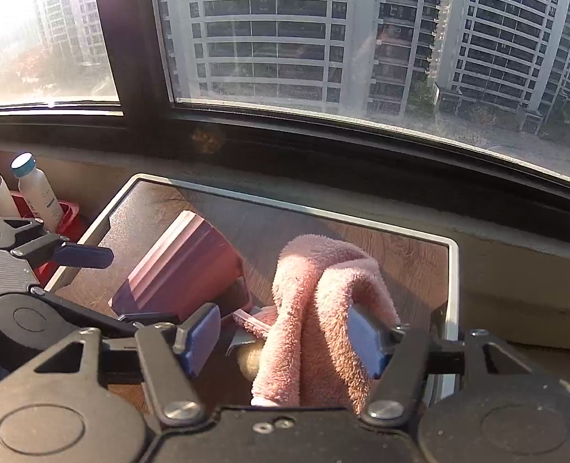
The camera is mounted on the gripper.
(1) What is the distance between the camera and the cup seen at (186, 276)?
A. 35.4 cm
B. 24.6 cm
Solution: B
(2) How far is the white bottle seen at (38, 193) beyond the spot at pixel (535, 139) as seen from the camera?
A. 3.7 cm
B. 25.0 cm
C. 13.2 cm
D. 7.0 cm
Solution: D
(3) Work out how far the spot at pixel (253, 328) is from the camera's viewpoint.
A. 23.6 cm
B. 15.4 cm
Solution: A
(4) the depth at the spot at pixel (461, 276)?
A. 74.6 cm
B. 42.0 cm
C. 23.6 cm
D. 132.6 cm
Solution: B
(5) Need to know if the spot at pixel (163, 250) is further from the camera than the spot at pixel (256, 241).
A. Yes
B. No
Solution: B
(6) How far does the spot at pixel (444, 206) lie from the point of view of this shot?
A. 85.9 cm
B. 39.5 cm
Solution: B
